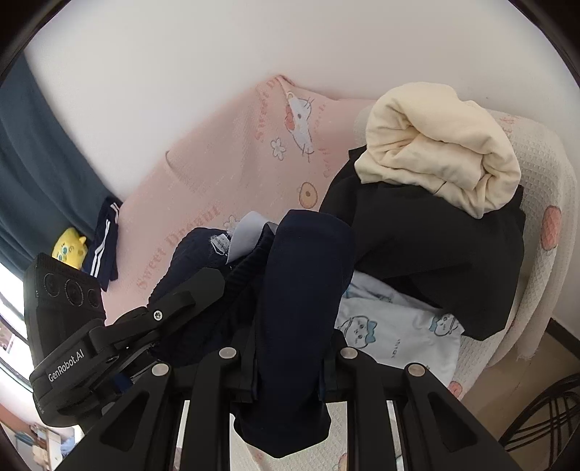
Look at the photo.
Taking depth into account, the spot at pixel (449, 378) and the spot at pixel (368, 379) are 165 mm apart.
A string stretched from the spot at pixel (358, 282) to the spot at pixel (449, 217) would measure 110 mm.
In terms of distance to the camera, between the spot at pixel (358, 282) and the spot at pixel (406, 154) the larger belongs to the spot at pixel (358, 282).
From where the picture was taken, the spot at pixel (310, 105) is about 512 mm away.
